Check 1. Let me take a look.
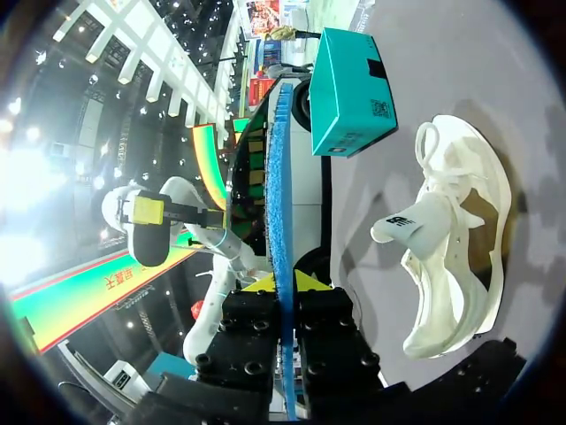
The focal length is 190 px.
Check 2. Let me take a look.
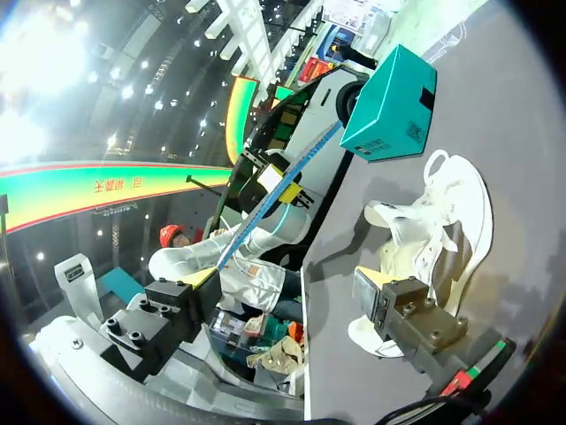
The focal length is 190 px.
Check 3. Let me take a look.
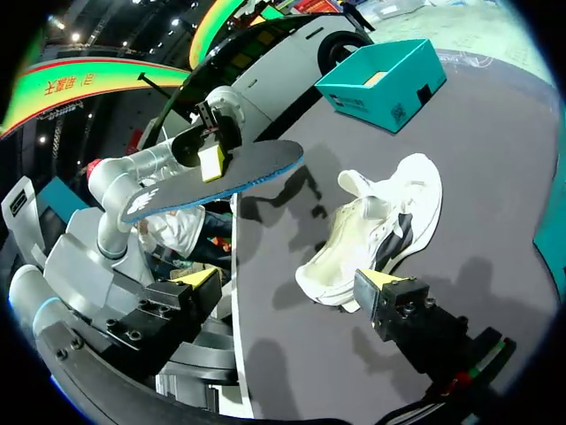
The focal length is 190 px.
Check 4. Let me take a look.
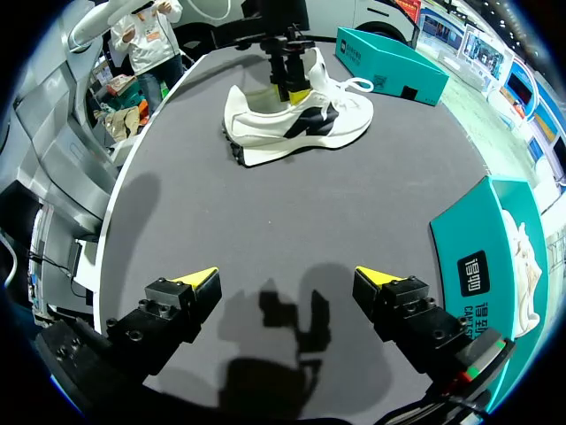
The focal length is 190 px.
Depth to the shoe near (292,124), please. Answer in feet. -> 0.8 feet
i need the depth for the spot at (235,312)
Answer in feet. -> 0.7 feet
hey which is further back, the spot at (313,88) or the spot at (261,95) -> The spot at (261,95)
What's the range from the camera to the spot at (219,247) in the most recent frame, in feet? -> 0.8 feet
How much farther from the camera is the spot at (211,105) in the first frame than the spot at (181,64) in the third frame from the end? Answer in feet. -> 8.2 feet
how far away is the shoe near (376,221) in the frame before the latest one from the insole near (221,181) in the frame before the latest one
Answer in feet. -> 0.6 feet
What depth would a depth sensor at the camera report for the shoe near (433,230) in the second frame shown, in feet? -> 0.5 feet
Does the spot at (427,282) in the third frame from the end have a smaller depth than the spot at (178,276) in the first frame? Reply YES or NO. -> YES
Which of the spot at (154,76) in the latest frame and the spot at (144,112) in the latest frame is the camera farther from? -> The spot at (144,112) in the latest frame
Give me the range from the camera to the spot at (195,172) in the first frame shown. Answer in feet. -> 20.9 feet
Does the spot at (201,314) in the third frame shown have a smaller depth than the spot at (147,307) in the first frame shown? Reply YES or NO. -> YES
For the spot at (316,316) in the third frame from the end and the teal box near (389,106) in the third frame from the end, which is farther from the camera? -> The spot at (316,316) in the third frame from the end
